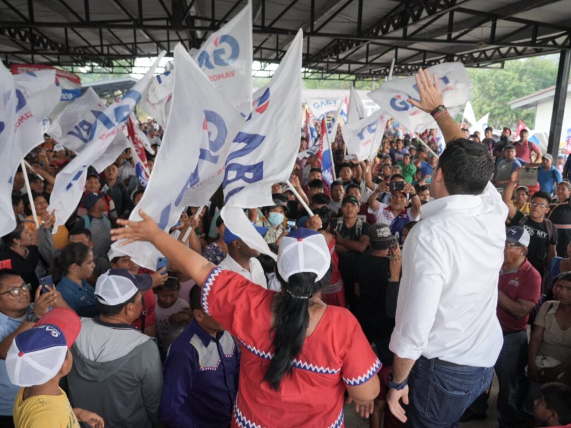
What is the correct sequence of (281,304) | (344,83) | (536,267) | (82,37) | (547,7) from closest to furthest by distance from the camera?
1. (281,304)
2. (536,267)
3. (547,7)
4. (82,37)
5. (344,83)

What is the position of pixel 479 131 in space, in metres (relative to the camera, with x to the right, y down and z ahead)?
(7.74, -3.30, 17.53)

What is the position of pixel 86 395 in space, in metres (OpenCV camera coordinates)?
(-1.08, 0.98, 2.38)

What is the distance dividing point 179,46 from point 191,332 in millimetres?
1760

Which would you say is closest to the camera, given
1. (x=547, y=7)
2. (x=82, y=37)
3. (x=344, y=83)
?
(x=547, y=7)

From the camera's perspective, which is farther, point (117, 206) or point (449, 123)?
point (117, 206)

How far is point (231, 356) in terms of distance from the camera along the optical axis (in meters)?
2.39

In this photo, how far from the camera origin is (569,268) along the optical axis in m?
3.83

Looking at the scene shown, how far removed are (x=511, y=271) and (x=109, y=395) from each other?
2.81 meters

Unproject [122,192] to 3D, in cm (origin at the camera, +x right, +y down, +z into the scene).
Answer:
(-251, -33, 679)

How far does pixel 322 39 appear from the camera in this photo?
55.4 feet

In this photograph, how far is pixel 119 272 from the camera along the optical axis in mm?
2637

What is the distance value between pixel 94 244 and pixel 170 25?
7045 millimetres

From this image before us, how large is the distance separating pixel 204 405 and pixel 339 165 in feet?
22.1

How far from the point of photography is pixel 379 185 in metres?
5.77

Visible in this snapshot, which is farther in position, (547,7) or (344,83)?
(344,83)

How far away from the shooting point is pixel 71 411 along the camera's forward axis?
1.84m

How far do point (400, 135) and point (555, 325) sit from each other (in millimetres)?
22896

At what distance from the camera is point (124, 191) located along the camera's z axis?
684 centimetres

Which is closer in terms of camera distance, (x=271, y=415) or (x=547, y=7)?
(x=271, y=415)

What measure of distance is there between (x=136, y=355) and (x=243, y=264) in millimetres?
974

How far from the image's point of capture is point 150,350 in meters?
2.41

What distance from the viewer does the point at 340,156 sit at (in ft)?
42.1
